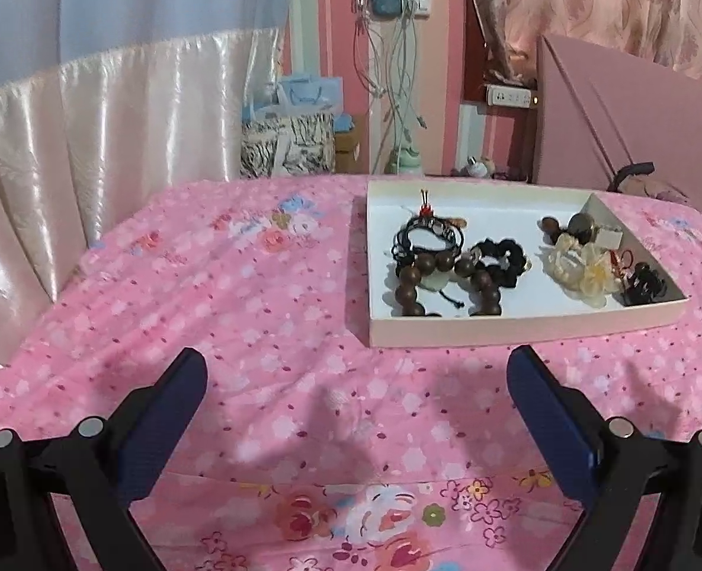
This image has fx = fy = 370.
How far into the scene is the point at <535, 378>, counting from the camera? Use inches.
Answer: 3.6 inches from the camera.
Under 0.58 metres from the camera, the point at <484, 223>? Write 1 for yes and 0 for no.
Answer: 1
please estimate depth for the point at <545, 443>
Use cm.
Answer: Maybe 8.1 centimetres.
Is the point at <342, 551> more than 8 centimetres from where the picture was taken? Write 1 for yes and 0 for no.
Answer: 1
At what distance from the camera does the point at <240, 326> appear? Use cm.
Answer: Its depth is about 29.9 centimetres.
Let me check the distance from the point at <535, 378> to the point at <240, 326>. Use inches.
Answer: About 9.9 inches, straight-line.
